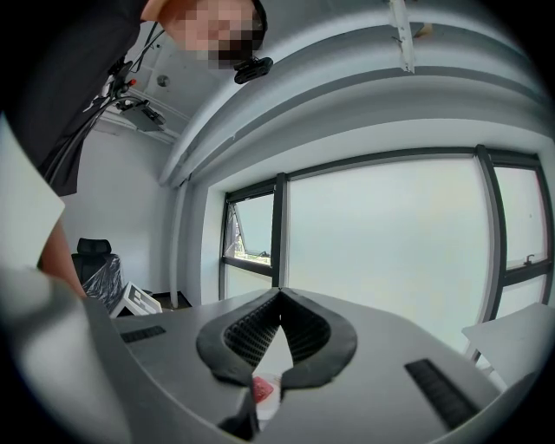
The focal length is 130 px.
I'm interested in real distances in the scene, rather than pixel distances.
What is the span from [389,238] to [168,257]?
8.900ft

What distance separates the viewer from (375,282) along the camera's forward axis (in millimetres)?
681

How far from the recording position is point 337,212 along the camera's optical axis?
2.897 feet

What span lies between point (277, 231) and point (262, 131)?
80.2 cm

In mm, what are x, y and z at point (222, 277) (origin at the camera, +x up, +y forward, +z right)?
(-679, 1483, -710)

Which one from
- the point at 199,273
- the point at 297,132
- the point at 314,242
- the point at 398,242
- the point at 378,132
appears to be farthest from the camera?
the point at 199,273

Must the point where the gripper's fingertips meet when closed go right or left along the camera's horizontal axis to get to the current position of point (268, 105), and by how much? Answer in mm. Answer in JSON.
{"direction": "left", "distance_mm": 60}

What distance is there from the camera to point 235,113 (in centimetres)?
67.7

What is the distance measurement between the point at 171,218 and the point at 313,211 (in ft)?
7.063

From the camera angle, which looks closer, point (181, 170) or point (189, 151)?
point (181, 170)

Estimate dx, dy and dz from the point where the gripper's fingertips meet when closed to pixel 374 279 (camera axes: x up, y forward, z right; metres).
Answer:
(-0.310, 0.581, 0.601)

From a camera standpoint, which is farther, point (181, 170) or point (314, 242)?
point (181, 170)

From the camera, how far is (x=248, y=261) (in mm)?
1265

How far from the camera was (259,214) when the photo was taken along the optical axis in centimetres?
142.7

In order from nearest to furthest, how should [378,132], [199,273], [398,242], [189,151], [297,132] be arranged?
[378,132] < [398,242] < [297,132] < [199,273] < [189,151]

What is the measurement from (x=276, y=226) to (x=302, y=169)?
518 millimetres

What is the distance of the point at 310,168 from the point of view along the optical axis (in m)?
0.985

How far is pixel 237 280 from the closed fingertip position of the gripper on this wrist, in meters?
1.541

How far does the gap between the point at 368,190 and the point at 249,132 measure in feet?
3.176

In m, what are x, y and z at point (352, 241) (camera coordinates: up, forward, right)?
(-0.128, 0.802, 0.480)

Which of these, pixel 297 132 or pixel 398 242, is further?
pixel 297 132

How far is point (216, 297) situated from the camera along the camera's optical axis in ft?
4.684

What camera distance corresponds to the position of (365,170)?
2.589 feet

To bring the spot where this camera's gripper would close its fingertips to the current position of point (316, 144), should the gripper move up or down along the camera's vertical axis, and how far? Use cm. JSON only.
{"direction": "up", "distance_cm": 52.0}

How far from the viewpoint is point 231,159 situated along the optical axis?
1.180m

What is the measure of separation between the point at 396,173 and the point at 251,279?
5.020 feet

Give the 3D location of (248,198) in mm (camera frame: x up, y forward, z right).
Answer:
(262, 1397, -343)
